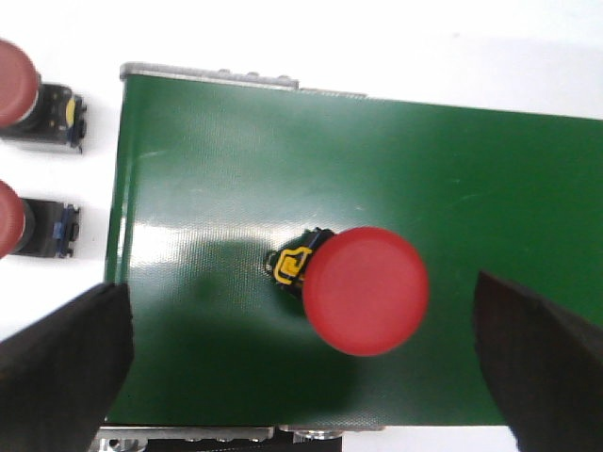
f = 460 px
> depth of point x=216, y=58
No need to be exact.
28 cm.
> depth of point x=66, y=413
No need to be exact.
7 cm.
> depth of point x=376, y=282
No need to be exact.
14 cm.
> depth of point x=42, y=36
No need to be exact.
27 cm.
